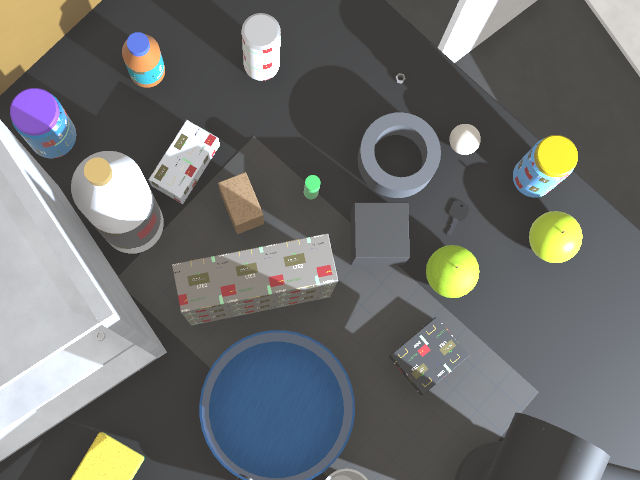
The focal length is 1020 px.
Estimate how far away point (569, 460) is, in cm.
95.1
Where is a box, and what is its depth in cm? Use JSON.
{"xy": [428, 356], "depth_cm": 142.0}
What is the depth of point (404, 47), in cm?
153.0
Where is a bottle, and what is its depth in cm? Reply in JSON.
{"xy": [143, 60], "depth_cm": 141.1}
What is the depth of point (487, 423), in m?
1.436
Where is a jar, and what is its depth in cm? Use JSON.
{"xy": [43, 123], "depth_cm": 135.0}
